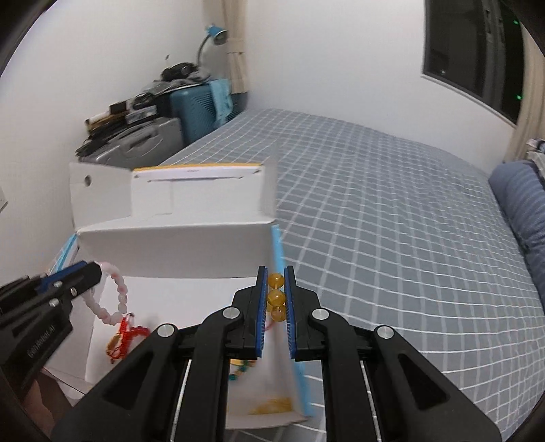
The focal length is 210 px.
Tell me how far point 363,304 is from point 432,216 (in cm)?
42.4

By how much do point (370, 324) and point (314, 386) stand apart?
13.0 cm

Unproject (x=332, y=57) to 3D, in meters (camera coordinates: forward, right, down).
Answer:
(0.810, 0.282, -0.844)

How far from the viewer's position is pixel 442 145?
2.736ft

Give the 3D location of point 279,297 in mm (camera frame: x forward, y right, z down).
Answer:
(105, 1, 39)

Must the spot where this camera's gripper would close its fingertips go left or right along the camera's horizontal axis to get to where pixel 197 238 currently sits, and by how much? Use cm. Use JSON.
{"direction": "left", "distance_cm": 11.1}

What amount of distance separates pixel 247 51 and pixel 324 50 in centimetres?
43.8

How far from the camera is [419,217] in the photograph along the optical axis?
20.10 inches

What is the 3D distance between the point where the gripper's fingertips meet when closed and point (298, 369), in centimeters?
8.7

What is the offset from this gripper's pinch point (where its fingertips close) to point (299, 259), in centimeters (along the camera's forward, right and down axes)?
(24.5, 3.7, 3.1)

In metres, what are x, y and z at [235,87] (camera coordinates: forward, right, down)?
(0.952, -0.229, -0.730)

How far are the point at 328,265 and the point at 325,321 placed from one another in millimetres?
310

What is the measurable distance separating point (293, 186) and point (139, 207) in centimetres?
42.2

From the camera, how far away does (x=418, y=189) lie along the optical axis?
0.630 m

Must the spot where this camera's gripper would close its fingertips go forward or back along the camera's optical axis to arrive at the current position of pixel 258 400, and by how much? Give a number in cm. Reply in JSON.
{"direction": "forward", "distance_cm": 6.3}

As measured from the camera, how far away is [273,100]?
3.538 feet

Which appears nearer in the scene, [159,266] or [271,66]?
[159,266]

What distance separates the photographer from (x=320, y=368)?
0.227 metres

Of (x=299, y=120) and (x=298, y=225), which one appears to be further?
(x=299, y=120)

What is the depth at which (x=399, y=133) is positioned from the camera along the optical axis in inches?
36.26

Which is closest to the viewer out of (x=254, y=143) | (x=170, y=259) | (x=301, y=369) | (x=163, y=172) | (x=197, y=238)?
(x=301, y=369)

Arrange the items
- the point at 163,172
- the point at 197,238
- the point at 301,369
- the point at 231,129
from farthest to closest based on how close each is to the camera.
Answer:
the point at 231,129 → the point at 163,172 → the point at 197,238 → the point at 301,369

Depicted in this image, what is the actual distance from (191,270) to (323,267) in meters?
0.226

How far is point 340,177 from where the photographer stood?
647mm

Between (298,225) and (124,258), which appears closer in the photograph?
(124,258)

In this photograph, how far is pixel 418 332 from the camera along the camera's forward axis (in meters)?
0.252

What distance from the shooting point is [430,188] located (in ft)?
2.110
